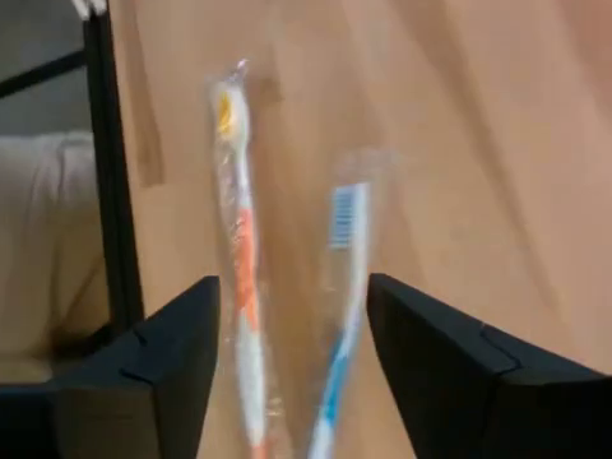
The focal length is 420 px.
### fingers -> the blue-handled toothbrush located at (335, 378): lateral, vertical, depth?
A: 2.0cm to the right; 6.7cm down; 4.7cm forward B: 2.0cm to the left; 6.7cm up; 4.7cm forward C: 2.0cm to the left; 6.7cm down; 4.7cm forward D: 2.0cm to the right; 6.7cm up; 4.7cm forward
A

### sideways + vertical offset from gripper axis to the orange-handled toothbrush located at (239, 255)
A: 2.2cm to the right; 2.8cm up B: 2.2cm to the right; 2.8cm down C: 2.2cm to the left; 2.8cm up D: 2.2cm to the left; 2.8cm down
D

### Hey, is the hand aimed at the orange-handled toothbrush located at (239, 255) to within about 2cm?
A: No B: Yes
A

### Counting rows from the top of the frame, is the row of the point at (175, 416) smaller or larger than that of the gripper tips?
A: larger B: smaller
A

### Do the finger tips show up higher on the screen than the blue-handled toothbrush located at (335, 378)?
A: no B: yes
B

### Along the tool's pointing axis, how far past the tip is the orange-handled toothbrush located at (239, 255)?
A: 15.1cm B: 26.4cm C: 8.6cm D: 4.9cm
C

